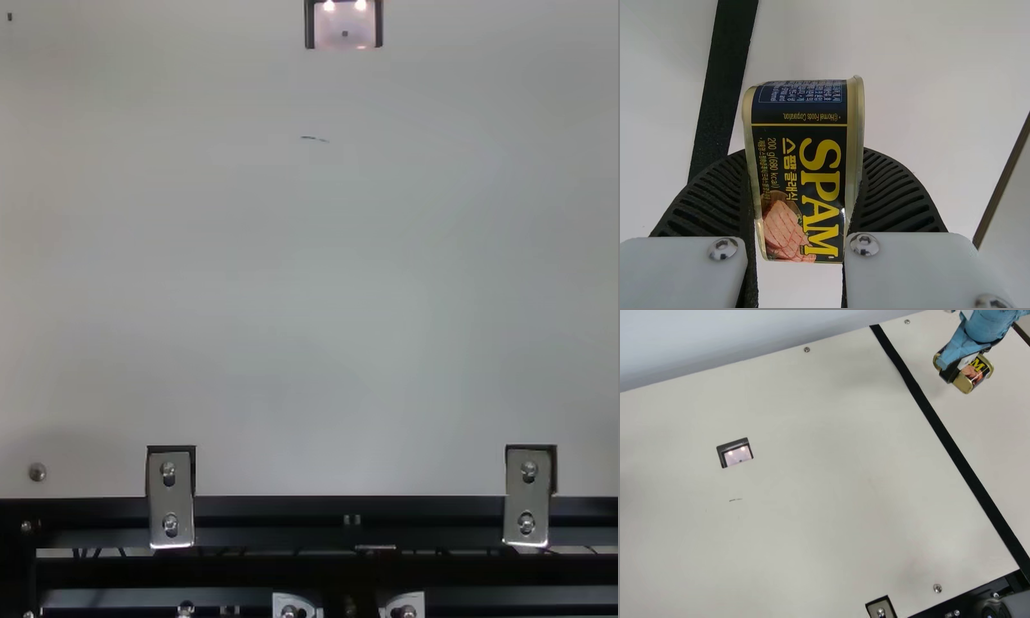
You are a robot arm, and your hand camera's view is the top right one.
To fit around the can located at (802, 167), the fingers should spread 4 cm.
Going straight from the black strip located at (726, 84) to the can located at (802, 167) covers 12 cm.
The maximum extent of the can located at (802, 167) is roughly 8 cm.
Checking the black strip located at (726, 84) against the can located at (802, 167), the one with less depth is the can.
